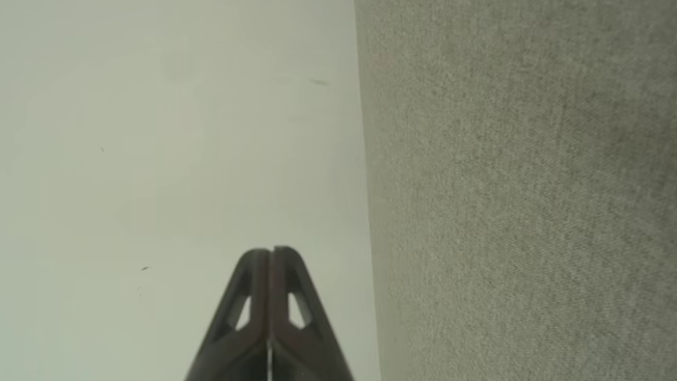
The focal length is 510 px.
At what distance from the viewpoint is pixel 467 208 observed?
23.5 centimetres

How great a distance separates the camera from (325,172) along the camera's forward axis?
22.39 inches

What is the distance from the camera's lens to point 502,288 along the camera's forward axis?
0.21m

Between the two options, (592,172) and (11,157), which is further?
(11,157)

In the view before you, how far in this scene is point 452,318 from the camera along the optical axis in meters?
0.27

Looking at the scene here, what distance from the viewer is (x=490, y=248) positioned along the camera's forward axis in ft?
0.72

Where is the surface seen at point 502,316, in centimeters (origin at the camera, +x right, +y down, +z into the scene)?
(6.7, 5.2, 21.8)

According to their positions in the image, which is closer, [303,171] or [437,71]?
[437,71]

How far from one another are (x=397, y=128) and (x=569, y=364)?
0.17 meters

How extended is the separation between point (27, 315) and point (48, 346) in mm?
54

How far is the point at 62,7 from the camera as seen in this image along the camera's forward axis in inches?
16.68

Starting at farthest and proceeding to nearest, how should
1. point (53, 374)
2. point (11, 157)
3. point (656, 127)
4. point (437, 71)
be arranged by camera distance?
point (53, 374) → point (11, 157) → point (437, 71) → point (656, 127)

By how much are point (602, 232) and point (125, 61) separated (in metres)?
0.43

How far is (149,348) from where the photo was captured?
633 mm

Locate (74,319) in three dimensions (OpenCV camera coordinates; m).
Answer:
(-0.319, 0.156, 0.583)

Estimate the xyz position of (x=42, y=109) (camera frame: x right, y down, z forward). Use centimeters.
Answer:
(-28.0, -7.7, 45.9)

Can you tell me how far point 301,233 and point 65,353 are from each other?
1.103ft

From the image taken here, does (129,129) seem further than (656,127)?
Yes

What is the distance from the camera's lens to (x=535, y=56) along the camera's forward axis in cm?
17.0

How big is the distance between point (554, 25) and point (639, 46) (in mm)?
32

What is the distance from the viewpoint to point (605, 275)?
0.15 m

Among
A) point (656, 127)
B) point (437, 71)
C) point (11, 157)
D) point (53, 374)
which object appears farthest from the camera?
point (53, 374)

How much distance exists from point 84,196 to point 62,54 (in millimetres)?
148
